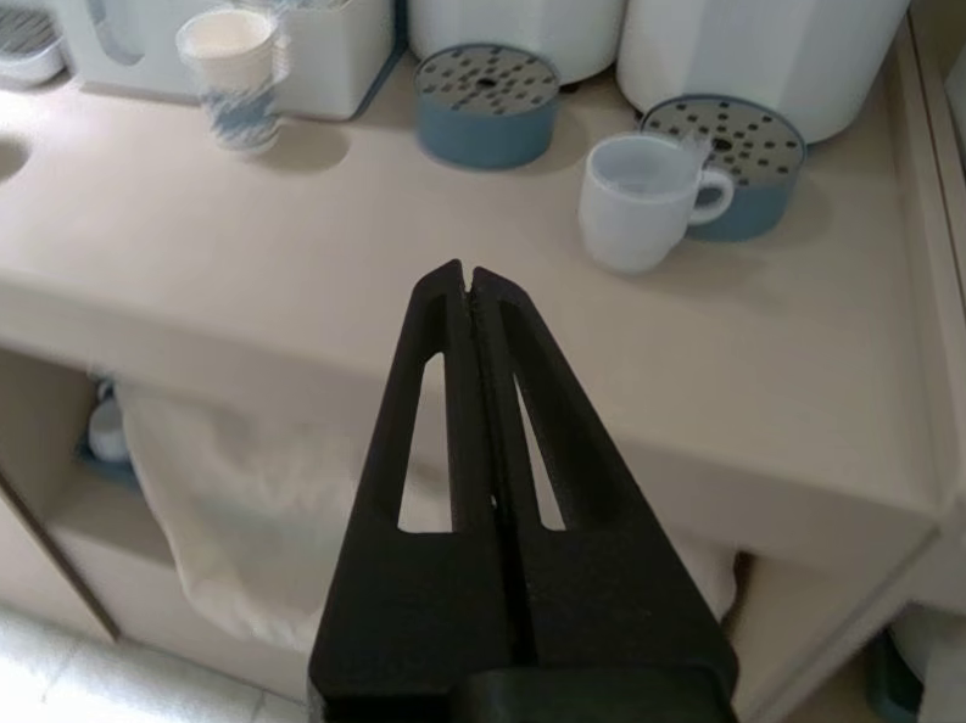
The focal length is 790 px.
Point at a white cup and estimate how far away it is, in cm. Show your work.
Pixel: (228, 34)
Edge pixels: (225, 9), (229, 150)
Apparent size = sqrt((229 - 225)**2 + (150 - 9)**2) = 141 px
True size ~ 10.8 cm
Depth = focal length * true size / apparent size = 790 * 10.8 / 141 = 60.5 cm
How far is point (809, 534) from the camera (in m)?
0.48
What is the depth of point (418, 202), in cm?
61.8
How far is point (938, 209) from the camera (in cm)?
54.8
